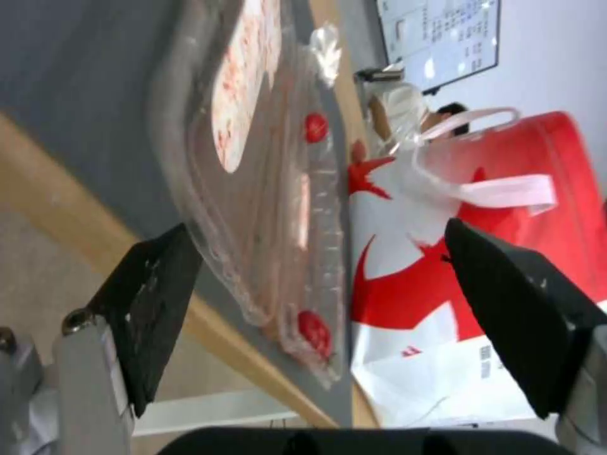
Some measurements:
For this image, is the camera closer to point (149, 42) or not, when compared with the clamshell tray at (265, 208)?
Yep
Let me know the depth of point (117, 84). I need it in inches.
About 4.9in
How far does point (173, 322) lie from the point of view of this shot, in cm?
About 9.8cm
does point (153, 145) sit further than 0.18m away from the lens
Nope
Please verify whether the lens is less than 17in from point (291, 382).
Yep
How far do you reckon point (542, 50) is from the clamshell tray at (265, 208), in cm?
About 333.1cm
